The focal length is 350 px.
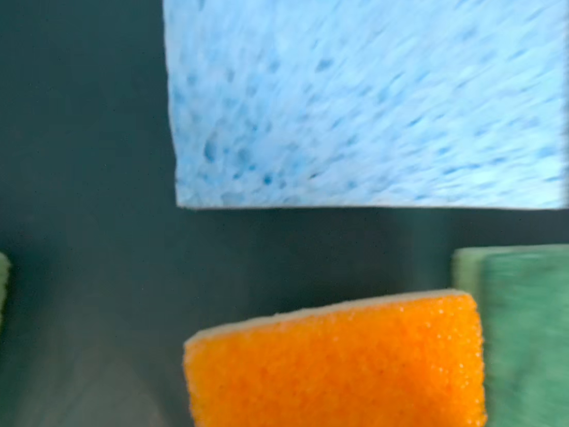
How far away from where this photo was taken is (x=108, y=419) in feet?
0.382

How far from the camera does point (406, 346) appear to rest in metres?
0.068

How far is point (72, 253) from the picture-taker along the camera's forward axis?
0.382ft

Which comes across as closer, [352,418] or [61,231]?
[352,418]

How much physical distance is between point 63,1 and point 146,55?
0.023 metres

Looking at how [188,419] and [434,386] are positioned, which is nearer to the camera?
[434,386]

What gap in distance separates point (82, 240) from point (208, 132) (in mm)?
49

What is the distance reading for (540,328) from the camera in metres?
0.093

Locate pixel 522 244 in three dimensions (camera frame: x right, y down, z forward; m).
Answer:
(0.088, 0.010, 0.114)

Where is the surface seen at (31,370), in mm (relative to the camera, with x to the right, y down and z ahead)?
(-73, 44, 116)

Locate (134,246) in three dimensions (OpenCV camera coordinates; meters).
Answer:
(-0.043, 0.010, 0.116)

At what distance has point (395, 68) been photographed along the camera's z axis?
102 mm

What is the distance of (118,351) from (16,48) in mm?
83

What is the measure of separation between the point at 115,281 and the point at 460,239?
11.2cm

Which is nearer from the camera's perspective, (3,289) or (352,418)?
(352,418)

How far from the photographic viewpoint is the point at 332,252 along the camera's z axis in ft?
0.378

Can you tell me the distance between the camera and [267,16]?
0.103 metres

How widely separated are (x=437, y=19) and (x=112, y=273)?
0.119 meters

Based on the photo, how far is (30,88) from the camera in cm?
11.7

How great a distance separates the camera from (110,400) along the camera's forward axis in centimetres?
11.6
